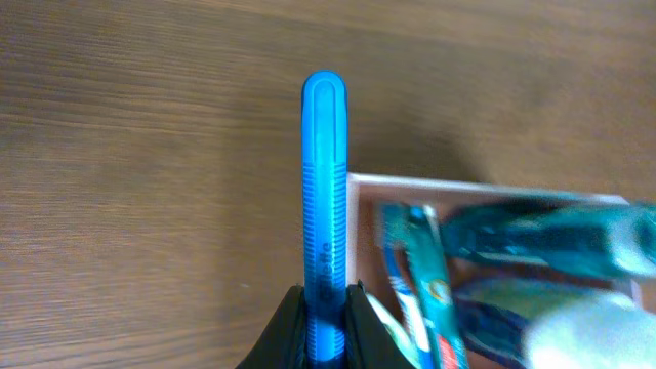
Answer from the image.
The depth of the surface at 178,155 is 238 millimetres.
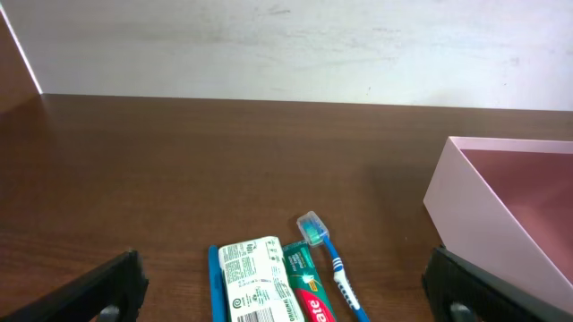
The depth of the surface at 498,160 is 313 millimetres.
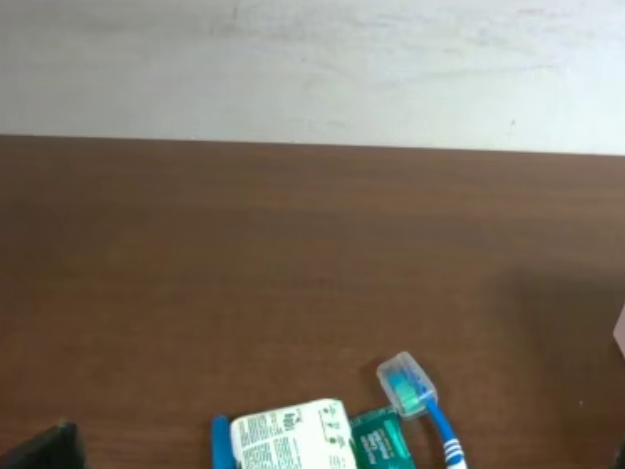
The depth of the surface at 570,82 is 549 millimetres.
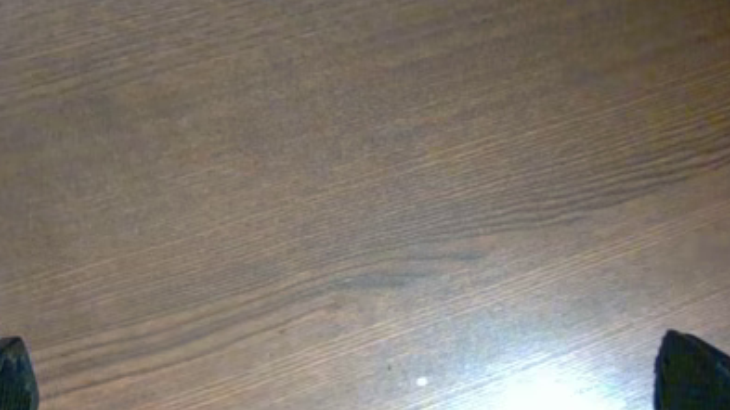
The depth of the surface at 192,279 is 356 millimetres.
